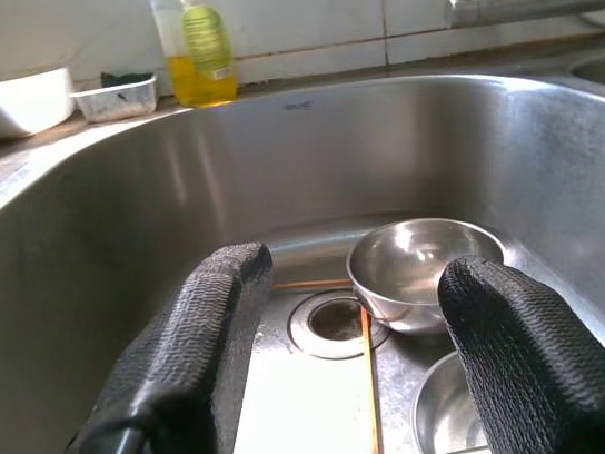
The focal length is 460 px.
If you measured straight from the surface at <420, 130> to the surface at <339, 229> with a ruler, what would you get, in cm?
15.7 cm
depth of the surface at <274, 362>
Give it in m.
0.445 m
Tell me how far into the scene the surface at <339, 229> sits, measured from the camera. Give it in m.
0.573 m
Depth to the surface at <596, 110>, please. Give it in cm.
34.2 cm
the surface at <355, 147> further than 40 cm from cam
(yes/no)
yes
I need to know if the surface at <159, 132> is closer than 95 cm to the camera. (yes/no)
yes
